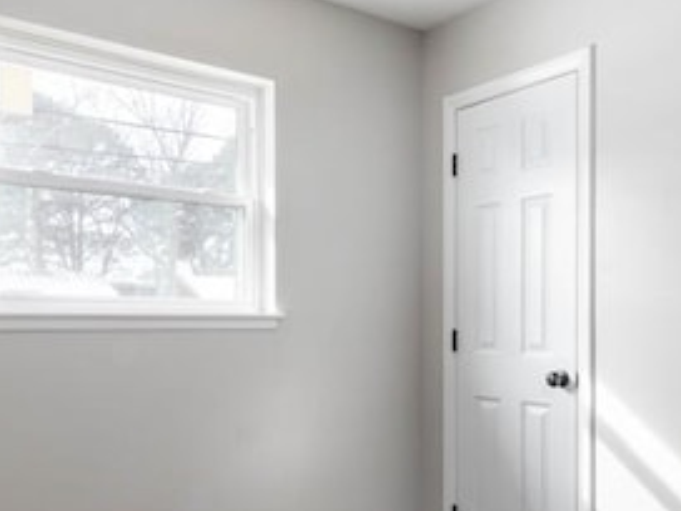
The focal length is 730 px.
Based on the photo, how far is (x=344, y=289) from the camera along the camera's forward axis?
10.5 ft

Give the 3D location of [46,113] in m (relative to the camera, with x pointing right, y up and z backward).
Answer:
(-1.00, 0.47, -2.61)

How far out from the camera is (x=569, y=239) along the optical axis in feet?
9.16

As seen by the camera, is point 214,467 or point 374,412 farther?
point 374,412

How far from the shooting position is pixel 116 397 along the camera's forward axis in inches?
101

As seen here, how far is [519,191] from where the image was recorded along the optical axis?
118 inches

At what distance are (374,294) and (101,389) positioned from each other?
1282 mm

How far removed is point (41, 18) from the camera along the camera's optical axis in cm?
254

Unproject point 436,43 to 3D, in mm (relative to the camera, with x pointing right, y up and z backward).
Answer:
(458, 974, -3491)

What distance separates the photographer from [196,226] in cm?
290

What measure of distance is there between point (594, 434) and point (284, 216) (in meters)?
1.49

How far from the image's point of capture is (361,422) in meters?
3.21

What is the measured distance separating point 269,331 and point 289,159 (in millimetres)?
722

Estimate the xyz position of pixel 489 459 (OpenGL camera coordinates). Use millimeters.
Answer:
(651, -891, -3072)

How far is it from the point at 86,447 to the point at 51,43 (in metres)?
1.39

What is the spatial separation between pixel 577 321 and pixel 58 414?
74.2 inches

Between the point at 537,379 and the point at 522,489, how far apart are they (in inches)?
18.4

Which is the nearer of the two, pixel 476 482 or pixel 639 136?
pixel 639 136

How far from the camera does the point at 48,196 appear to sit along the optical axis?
2.57 m

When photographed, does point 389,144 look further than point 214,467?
Yes

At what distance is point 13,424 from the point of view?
93.1 inches
